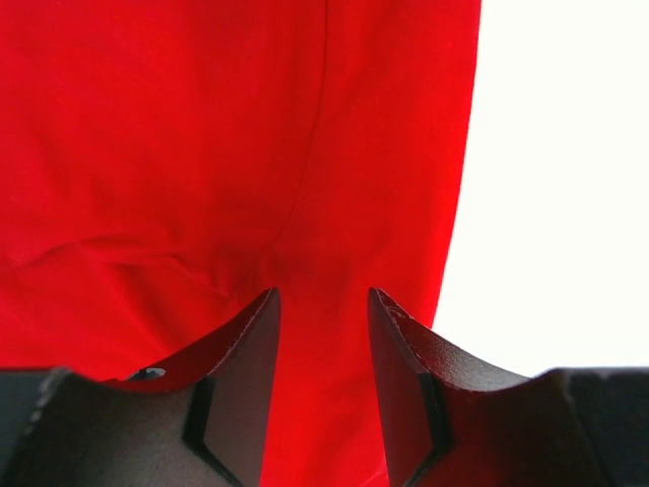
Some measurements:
(1) Could you tell me how far apart the surface at <555, 438> and the surface at <201, 26> really are? Give it in centimeters. No need to be exact.
Solution: 15 centimeters.
(2) What is the distance between the surface at <636, 238> and the surface at <513, 221>, measured point to point? Give it in centimeters. No need to be exact.
Solution: 5 centimeters.
(3) How far does the surface at <262, 404> sit from the surface at <397, 351>? Give it in centimeters. No need to be exact.
Solution: 5 centimeters.
(4) The surface at <424, 418> or the surface at <262, 404>, farther from camera?
Solution: The surface at <262, 404>.
(5) What's the distance to the surface at <636, 238> from the camera position? Give it in centimeters. No need to be exact.
Solution: 16 centimeters.
(6) Please tell me whether the surface at <513, 221> or the surface at <555, 438> is farther from the camera.
Solution: The surface at <513, 221>.
(7) From where this photo was taken, how far away is the surface at <201, 26>? Give it in centimeters. No need to be exact.
Solution: 13 centimeters.
